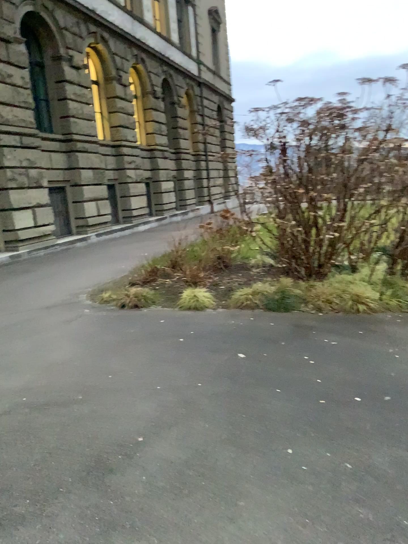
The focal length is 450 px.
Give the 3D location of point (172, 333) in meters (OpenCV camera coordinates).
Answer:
(-0.32, 0.70, 4.70)

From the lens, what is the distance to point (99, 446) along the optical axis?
276 cm

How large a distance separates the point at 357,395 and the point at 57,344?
2942 millimetres

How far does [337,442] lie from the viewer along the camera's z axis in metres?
2.68

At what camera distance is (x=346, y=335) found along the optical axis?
14.3ft

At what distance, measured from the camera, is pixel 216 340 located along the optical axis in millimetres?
4438

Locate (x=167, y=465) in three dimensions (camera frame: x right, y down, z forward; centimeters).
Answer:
(-20, 111, 253)

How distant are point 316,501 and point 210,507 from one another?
52 centimetres

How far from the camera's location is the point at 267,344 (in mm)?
4258

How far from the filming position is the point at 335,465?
8.09ft

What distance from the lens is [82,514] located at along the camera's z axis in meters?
2.20

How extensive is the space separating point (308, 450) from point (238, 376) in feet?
3.55

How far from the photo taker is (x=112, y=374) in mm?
3807

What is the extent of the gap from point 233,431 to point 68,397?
135cm

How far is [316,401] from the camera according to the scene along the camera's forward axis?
3.16 m

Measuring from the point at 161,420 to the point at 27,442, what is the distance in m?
0.85

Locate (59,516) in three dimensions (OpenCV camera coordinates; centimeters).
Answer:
(-70, 122, 220)
